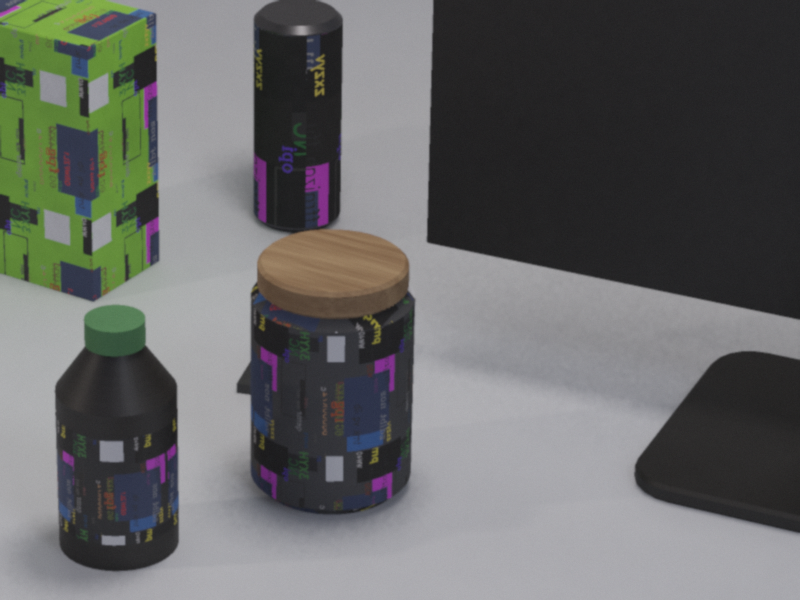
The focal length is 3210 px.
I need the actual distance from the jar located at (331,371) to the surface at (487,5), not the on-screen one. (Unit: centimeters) 22 centimetres
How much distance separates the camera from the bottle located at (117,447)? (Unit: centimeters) 156 centimetres
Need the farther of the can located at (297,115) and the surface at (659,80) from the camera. the can located at (297,115)
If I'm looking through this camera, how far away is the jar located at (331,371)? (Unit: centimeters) 160 centimetres
